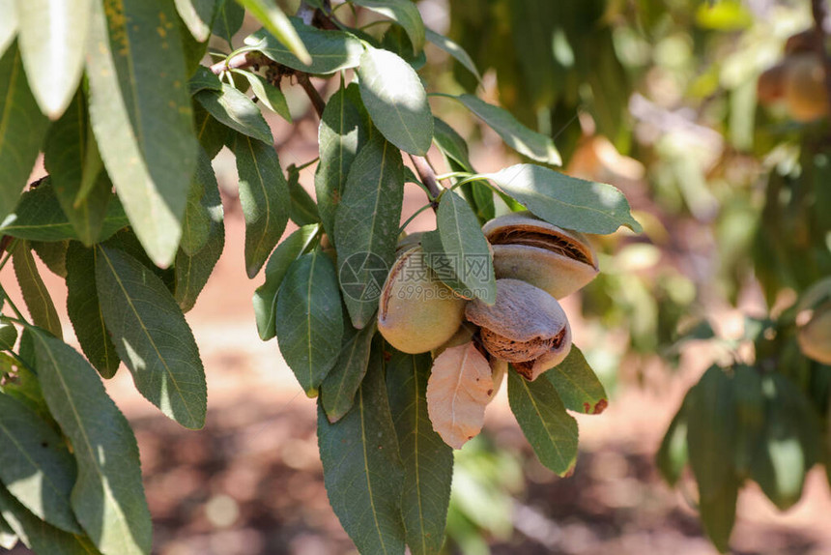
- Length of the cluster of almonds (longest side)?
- 0.072 m
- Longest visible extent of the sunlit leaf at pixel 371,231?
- 0.064 m
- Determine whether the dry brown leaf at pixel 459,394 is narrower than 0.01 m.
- nope
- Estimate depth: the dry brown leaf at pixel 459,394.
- 0.363 m
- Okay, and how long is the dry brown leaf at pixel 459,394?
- 0.033 m
